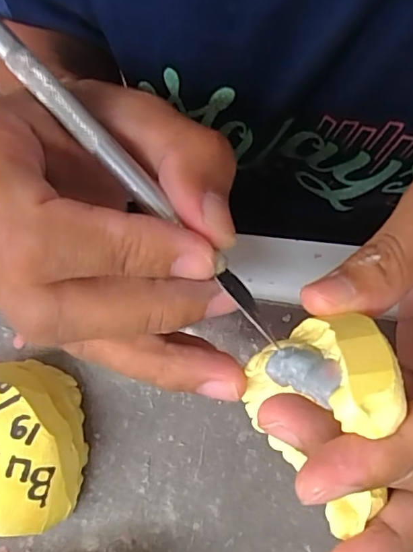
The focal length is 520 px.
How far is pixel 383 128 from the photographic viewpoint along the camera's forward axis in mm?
223

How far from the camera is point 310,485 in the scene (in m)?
0.10

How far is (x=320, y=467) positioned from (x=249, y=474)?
0.287ft

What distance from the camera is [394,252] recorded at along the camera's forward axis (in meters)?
0.14

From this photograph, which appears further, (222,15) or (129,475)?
(222,15)

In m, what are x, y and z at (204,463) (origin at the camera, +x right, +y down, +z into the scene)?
(0.000, 0.070, 0.190)

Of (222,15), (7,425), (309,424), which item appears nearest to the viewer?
(309,424)

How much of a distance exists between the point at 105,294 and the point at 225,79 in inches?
6.10

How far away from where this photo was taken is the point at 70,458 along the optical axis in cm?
18.0

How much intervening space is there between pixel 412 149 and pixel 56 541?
21.2 cm

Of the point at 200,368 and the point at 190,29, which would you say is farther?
the point at 190,29

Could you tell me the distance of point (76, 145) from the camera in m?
0.16

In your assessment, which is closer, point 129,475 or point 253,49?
point 129,475

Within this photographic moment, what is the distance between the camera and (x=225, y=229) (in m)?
0.14

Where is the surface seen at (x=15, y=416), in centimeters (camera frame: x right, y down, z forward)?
(-6.2, 4.6, 17.4)

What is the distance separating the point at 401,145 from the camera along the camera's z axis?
22.5cm

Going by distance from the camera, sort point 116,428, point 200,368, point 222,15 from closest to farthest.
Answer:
point 200,368 → point 116,428 → point 222,15

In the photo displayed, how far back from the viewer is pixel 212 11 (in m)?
0.22

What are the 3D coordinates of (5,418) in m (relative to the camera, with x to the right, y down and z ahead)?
(-0.065, 0.047, 0.173)

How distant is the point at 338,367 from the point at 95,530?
121 mm

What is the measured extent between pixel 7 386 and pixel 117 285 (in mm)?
72

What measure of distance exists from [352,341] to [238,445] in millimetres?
88

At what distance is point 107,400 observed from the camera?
0.20 meters
